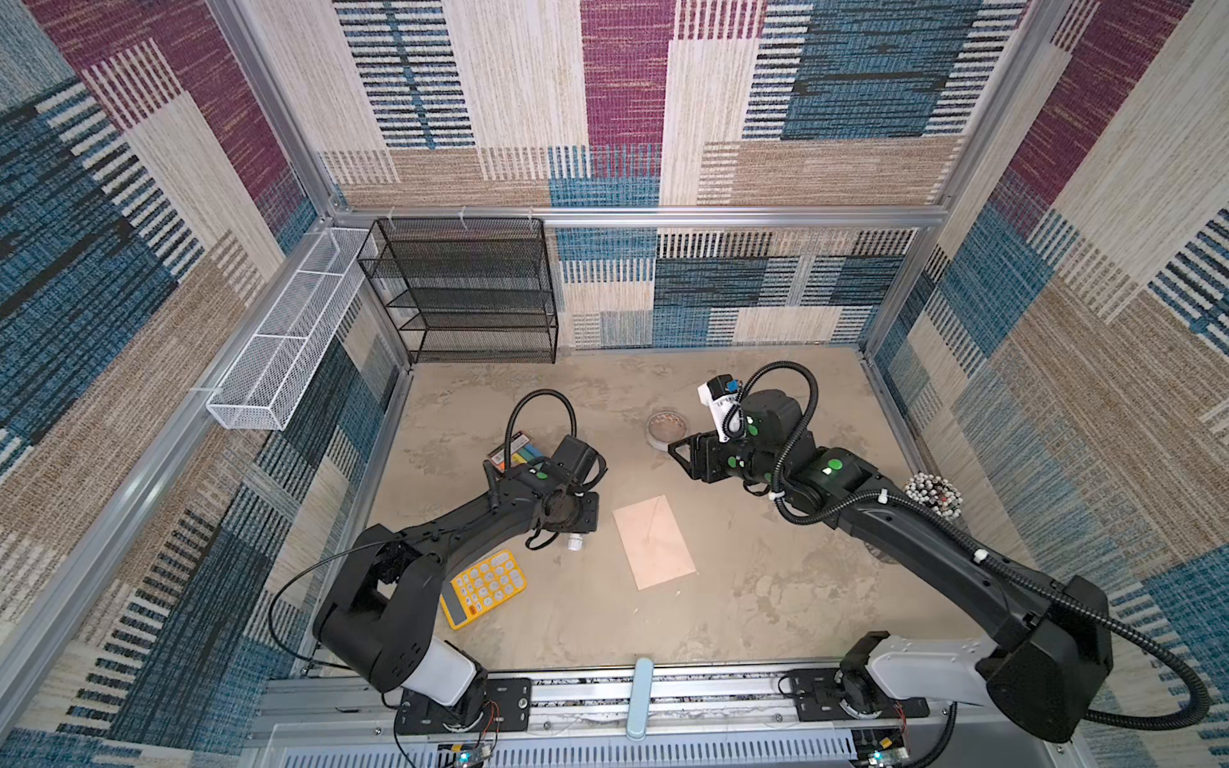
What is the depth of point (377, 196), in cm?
93.5
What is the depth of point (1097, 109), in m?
0.659
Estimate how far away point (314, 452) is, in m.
0.900
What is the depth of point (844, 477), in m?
0.541
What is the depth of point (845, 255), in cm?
106.5
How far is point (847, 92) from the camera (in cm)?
80.4
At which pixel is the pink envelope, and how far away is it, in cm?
(655, 546), 90.1 cm
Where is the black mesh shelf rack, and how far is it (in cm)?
(463, 289), 111.3 cm
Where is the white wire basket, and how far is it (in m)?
(258, 391), 0.711 m
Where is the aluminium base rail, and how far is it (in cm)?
(702, 717), 74.1 cm
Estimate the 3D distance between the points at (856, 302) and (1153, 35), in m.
0.612
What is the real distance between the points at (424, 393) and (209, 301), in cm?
50.6
